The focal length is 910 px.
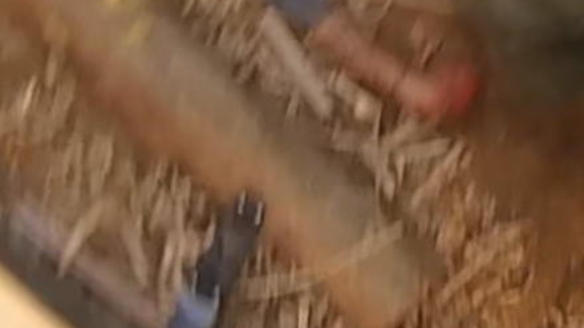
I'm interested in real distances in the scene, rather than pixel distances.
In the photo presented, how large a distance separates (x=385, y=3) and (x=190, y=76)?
0.596 ft

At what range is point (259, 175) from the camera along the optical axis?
0.626 metres

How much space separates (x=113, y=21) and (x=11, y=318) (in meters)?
0.217

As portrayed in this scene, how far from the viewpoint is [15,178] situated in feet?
2.300

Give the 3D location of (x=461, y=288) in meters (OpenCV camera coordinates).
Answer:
(0.126, 0.093, 0.668)

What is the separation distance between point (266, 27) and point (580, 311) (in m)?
0.328

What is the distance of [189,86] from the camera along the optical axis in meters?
0.645

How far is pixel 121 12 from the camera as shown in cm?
66.6

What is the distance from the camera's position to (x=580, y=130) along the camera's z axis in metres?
0.702

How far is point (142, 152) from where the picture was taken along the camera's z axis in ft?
2.315

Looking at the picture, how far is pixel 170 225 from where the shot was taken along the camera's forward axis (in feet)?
2.199

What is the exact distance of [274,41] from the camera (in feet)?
2.366

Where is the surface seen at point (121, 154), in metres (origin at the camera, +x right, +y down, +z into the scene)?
(-0.129, -0.007, 0.705)

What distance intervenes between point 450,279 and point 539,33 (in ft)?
0.647

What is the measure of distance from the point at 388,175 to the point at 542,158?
4.85 inches

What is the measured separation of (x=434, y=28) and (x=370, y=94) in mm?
86

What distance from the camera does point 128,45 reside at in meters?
0.654

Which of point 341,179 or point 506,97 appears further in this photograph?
point 506,97

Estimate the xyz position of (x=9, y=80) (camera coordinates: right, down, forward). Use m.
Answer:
(-0.218, -0.065, 0.725)
